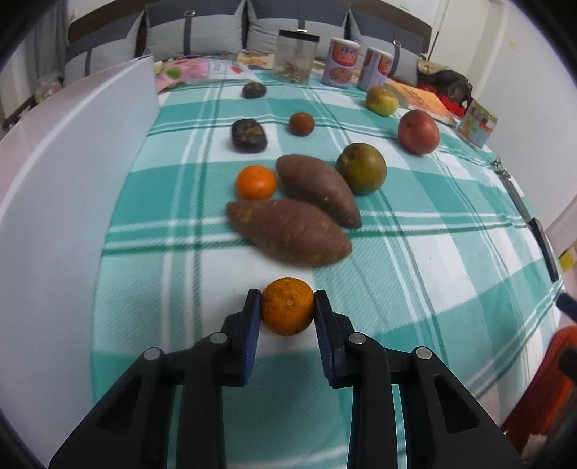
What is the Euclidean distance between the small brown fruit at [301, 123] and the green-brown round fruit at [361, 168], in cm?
approx. 10.7 centimeters

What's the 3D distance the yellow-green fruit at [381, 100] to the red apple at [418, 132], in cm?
approx. 12.7 centimeters

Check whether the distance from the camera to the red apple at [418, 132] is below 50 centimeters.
yes

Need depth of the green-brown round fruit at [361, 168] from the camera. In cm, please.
approx. 17.8 centimeters

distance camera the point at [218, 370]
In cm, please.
approx. 6.3 centimeters

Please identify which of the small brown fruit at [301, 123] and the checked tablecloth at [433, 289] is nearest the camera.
the checked tablecloth

